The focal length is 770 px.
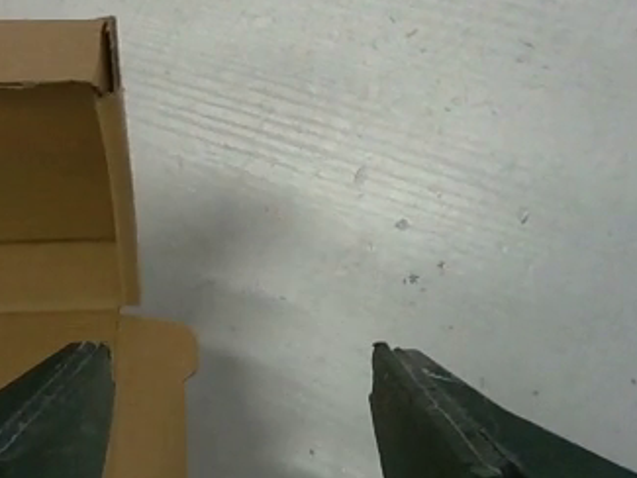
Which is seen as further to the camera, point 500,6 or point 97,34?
point 500,6

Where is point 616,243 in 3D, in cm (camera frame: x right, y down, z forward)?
(9.1, 0.1, 24.6)

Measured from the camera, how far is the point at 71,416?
0.114 m

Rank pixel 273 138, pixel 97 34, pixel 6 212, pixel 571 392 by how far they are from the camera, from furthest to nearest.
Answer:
pixel 273 138, pixel 571 392, pixel 6 212, pixel 97 34

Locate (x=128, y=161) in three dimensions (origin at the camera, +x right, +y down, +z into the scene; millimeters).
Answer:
(-46, -19, 183)

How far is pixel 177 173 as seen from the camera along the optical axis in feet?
0.891

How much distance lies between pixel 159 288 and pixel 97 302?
0.055 meters

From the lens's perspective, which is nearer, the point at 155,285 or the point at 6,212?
the point at 6,212

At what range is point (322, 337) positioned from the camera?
0.848 ft

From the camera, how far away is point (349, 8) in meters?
0.267

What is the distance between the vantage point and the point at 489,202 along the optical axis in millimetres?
253

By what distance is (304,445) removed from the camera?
256 millimetres

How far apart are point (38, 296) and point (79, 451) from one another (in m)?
0.102

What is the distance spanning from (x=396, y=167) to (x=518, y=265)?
0.163 ft

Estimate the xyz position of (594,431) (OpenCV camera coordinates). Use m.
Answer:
(0.083, 0.058, 0.243)

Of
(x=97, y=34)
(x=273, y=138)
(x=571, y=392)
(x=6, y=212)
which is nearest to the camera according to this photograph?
(x=97, y=34)

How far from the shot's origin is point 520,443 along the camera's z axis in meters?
0.092

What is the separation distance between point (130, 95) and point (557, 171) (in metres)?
0.149

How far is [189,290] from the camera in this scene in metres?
0.267

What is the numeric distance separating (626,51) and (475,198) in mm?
65

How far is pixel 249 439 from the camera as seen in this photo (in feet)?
0.850

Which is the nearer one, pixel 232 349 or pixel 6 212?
pixel 6 212

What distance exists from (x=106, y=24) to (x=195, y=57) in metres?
0.109
